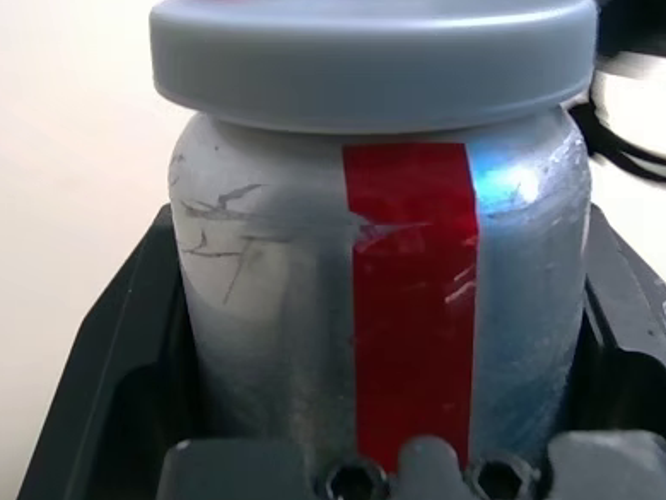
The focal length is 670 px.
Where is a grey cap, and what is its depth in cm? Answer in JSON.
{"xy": [373, 52], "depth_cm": 7.0}
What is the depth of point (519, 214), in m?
0.07
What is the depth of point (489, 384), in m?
0.08
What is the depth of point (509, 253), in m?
0.07
